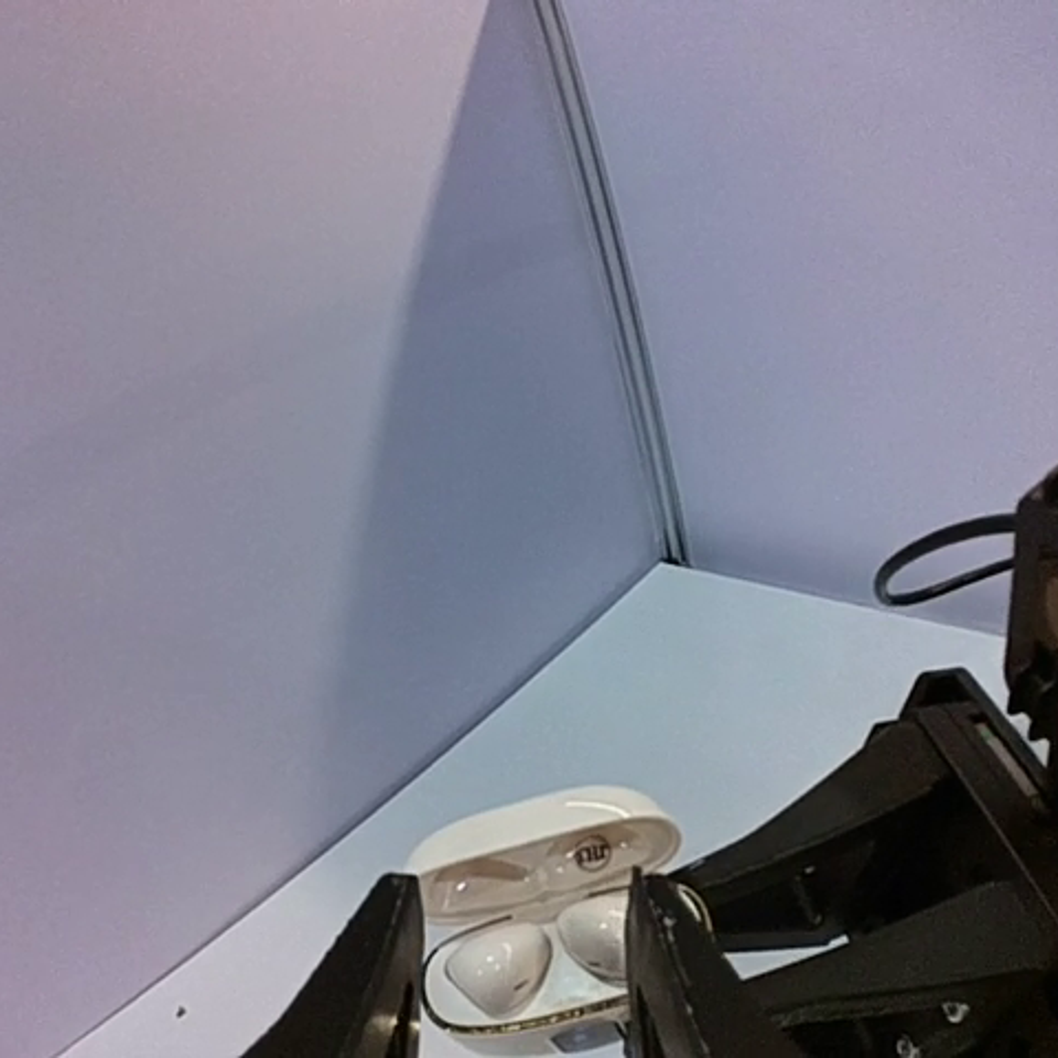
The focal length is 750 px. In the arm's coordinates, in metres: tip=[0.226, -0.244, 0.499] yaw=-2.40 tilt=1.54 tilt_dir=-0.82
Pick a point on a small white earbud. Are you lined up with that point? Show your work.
Small white earbud: pixel (499, 968)
Going straight down, the gripper lands at: (575, 1024)
Error right in the picture ≈ -0.012 m
Error up in the picture ≈ 0.009 m
Picture right, in the arm's axes = (cos(yaw), sin(yaw)) = (cos(-2.40), sin(-2.40)) = (-0.737, -0.675)
Picture up, in the arm's axes = (-sin(yaw), cos(yaw)) = (0.675, -0.737)
Move = error right * picture right + error up * picture up = -0.012 * (-0.737, -0.675) + 0.009 * (0.675, -0.737) = (0.015, 0.001) m
New position = tip + move = (0.226, -0.244) + (0.015, 0.001) = (0.241, -0.243) m
Length of the move = sqrt(0.015^2 + 0.001^2) = 0.015 m
Lined up (within 0.02 m)? 0.015 < 0.02, so yes
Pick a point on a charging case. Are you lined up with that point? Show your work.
Charging case: pixel (519, 860)
Going straight down, the gripper lands at: (575, 1024)
Error right in the picture ≈ -0.005 m
Error up in the picture ≈ 0.025 m
Picture right, in the arm's axes = (cos(yaw), sin(yaw)) = (cos(-2.40), sin(-2.40)) = (-0.737, -0.675)
Picture up, in the arm's axes = (-sin(yaw), cos(yaw)) = (0.675, -0.737)
Move = error right * picture right + error up * picture up = -0.005 * (-0.737, -0.675) + 0.025 * (0.675, -0.737) = (0.021, -0.015) m
New position = tip + move = (0.226, -0.244) + (0.021, -0.015) = (0.247, -0.259) m
Length of the move = sqrt(0.021^2 + (-0.015)^2) = 0.026 m
Lined up (within 0.02 m)? 0.026 >= 0.02, so no
